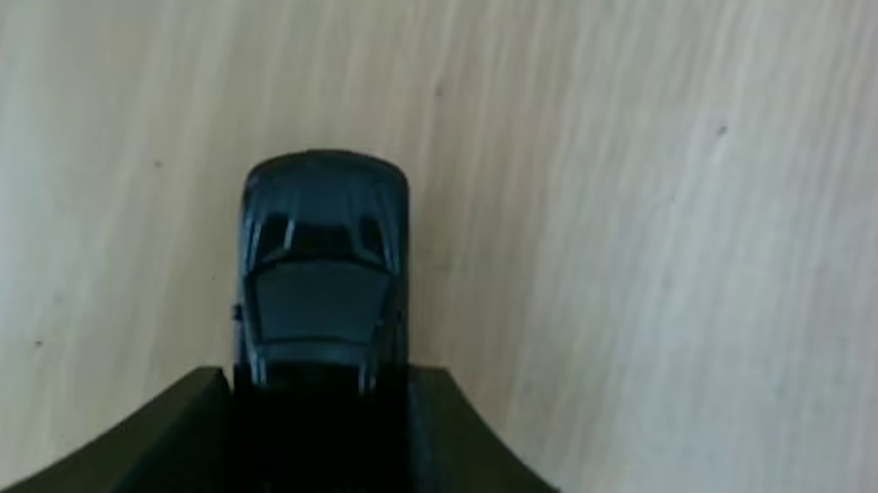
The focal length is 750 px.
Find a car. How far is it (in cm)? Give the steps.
Position in the image: (319, 371)
Edges: (234, 372), (405, 372)
Apparent size = 405 - 234 = 171 px
Real size ≈ 2.5 cm
Distance = focal length × real size / apparent size = 750 × 2.5 / 171 = 11.0 cm
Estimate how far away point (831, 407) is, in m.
0.135
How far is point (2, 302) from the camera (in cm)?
13.7
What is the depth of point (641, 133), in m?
0.138
